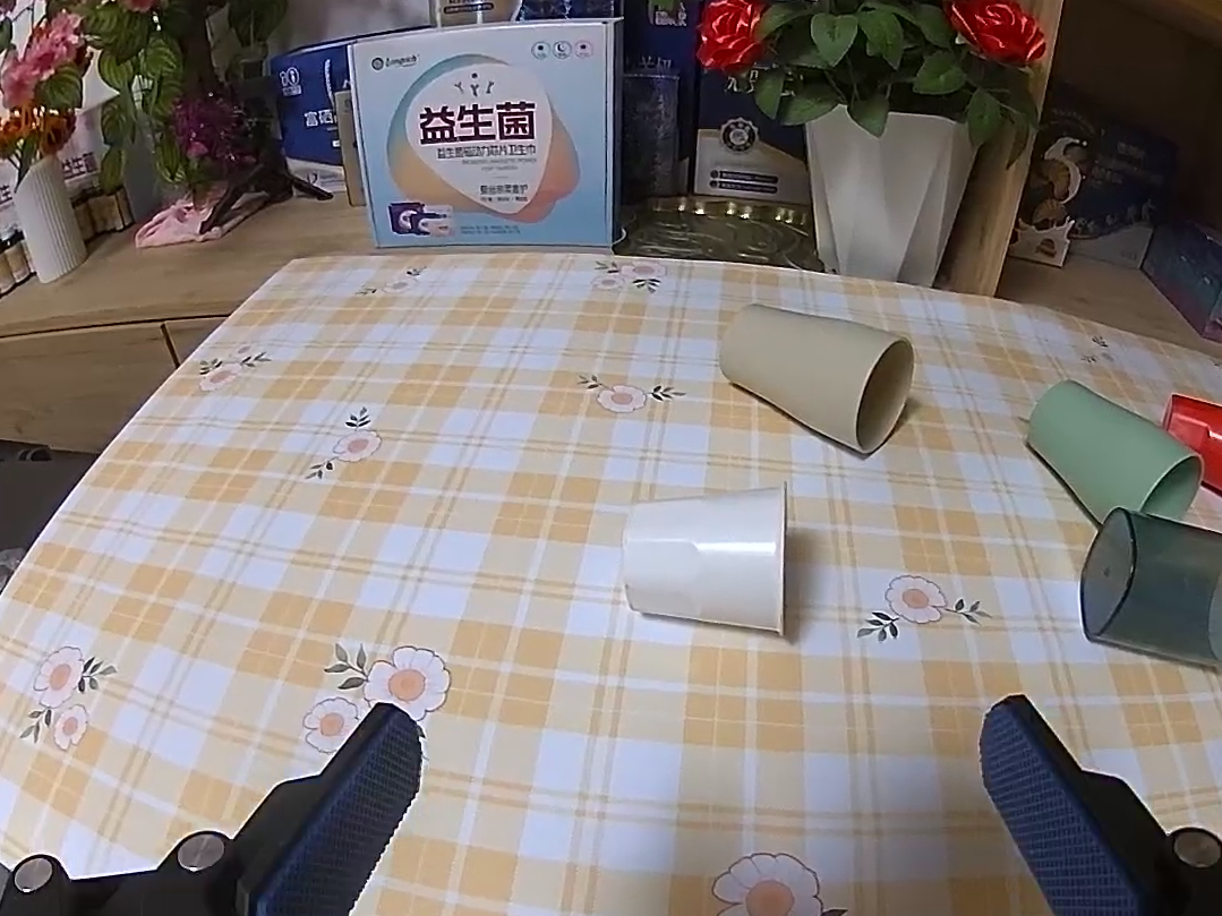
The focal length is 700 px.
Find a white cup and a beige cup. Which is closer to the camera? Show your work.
White cup: at (698, 556), depth ~ 27.7 cm
Beige cup: at (843, 377), depth ~ 36.8 cm
Comparison: 27.7 < 36.8
Closer: white cup
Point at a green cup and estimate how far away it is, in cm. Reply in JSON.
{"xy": [1107, 454], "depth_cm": 34.8}
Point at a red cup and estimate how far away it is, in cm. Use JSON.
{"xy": [1220, 434], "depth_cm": 38.4}
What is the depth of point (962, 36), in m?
0.39
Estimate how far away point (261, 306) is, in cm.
52.0
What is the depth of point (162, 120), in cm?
65.2
